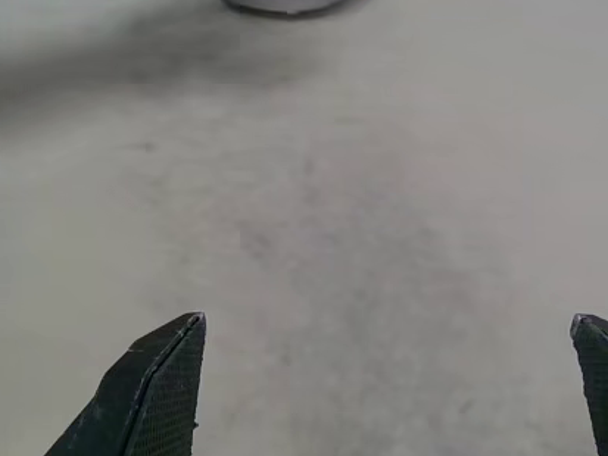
### From where this photo was taken, how far away is the spot at (x=90, y=96)? (Unit: mm) Roughly is fine. Format: JSON
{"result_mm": 288}

### Based on this photo, what's the distance between the spot at (x=482, y=249) and the spot at (x=336, y=399)? (Unit: mm) Roughly is fine. Format: JSON
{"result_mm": 84}

### How far is the spot at (x=343, y=403) from me, looking through this camera? (Unit: mm) Roughly is fine. Format: JSON
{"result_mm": 175}

### Camera-to-spot at (x=482, y=249) range? (Unit: mm) Roughly is fine. Format: JSON
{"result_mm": 218}

